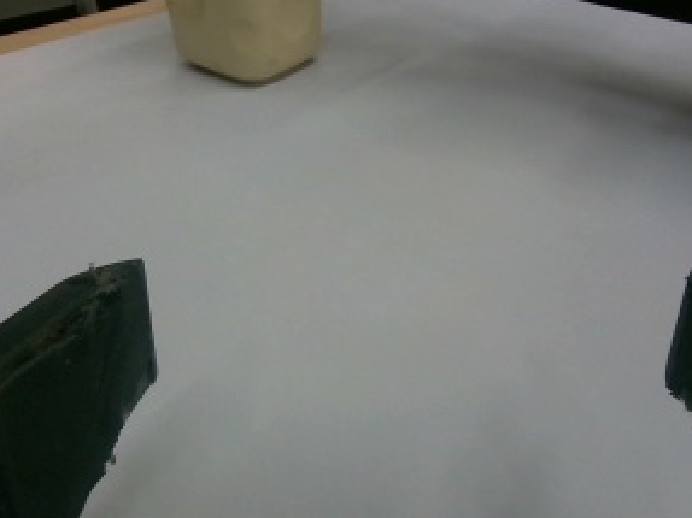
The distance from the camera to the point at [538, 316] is 7.9 in.
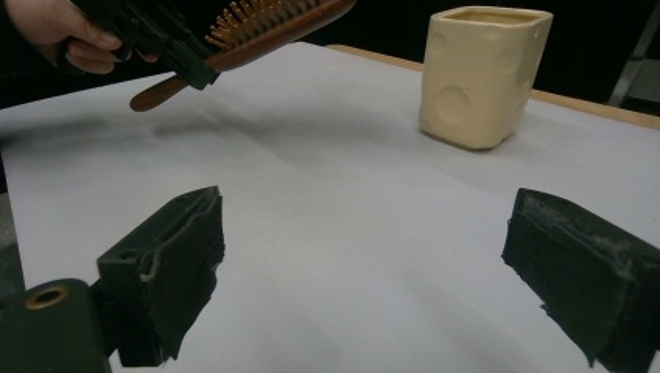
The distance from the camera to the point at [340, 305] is 7.3 in.
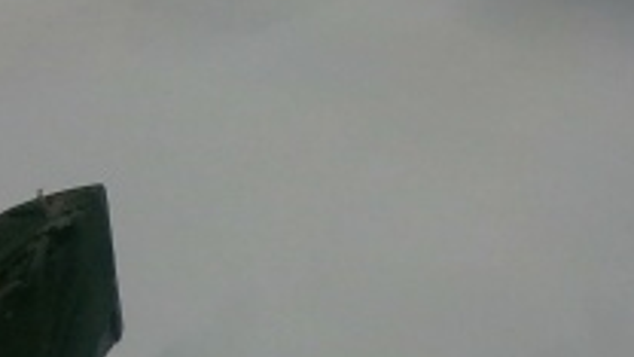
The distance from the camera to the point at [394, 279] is 7.6 in.
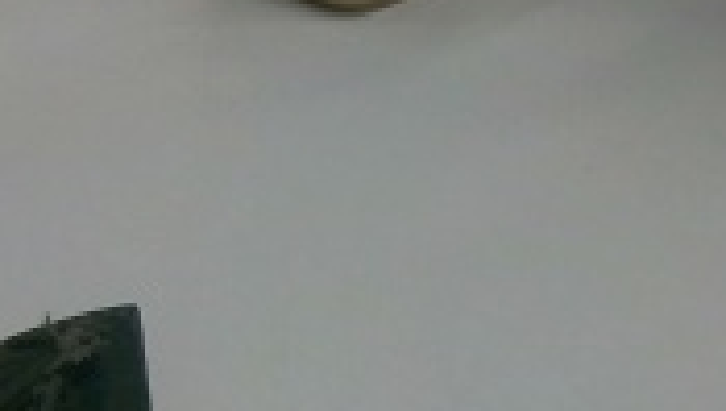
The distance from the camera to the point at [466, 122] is 11.7 in.
